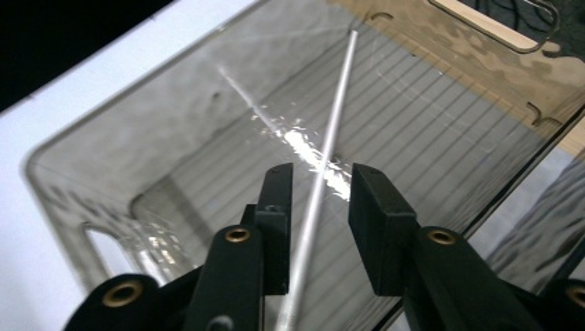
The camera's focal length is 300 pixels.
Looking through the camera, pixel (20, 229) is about 208 millimetres away.
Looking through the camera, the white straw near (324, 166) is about 202 millimetres away.
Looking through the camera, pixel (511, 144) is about 195 millimetres away.
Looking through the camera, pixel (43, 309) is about 185 millimetres away.
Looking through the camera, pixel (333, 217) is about 188 millimetres away.
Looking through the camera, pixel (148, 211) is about 203 millimetres away.
